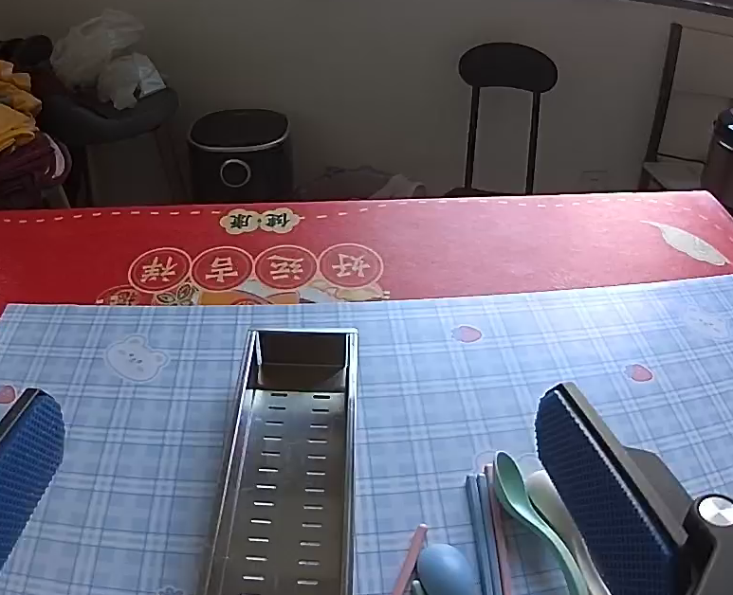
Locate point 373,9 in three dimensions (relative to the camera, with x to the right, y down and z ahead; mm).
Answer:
(29, -675, 1260)

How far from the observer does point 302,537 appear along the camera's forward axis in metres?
0.403

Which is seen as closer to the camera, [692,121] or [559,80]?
[559,80]

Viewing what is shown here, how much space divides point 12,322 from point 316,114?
39.96 inches

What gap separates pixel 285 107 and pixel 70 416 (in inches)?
42.61

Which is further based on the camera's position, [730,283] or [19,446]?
[730,283]

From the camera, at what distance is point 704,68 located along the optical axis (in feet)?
4.700

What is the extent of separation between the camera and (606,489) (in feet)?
0.292

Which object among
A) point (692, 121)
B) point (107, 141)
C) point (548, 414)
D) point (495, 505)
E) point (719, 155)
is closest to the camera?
point (548, 414)

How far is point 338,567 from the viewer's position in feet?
1.262

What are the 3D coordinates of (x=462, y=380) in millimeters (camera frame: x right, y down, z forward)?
(89, 77, 533)

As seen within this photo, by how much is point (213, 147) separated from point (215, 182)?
82 millimetres

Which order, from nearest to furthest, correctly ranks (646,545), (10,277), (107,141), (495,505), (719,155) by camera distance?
(646,545), (495,505), (10,277), (107,141), (719,155)

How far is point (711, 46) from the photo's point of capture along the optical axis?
139.4 centimetres

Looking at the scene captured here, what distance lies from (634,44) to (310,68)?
0.896 m

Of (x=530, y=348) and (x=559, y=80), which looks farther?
(x=559, y=80)

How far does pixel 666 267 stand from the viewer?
67.2cm

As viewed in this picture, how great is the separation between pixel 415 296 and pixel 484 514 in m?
0.270

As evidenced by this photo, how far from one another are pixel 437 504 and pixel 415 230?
378mm

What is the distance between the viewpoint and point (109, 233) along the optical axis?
691 millimetres

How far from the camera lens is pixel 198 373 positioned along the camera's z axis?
52.3 cm

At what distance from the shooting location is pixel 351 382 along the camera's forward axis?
473 millimetres

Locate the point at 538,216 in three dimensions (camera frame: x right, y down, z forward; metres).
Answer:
(0.231, -0.103, 0.755)
